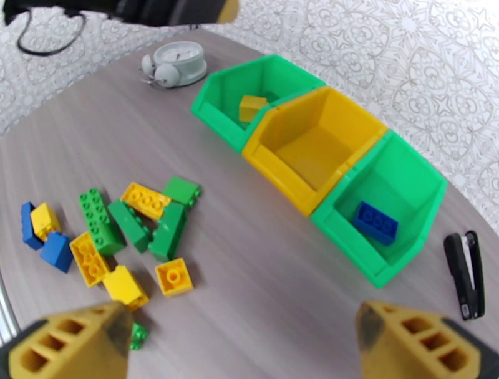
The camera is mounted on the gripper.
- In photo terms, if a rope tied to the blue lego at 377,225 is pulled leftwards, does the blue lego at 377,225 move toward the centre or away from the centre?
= toward the centre
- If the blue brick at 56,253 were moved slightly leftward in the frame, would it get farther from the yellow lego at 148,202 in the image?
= yes
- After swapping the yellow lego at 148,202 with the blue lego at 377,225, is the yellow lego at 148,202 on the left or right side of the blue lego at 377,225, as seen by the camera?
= right
